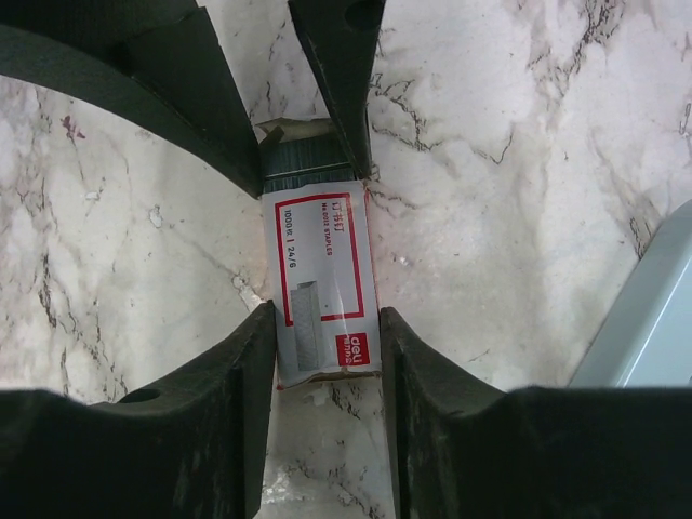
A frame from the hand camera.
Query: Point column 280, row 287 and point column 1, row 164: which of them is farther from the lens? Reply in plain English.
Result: Looking at point column 280, row 287 and point column 1, row 164, the one further back is point column 1, row 164.
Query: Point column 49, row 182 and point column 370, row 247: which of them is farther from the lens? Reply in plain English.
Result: Looking at point column 49, row 182 and point column 370, row 247, the one further back is point column 49, row 182.
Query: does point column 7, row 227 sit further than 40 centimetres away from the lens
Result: No
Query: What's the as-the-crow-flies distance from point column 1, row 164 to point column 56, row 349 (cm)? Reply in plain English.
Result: In the real scene, point column 1, row 164 and point column 56, row 349 are separated by 8.6 centimetres, point to point.
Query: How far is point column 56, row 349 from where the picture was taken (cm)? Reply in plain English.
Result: The photo places point column 56, row 349 at a depth of 16.5 centimetres.
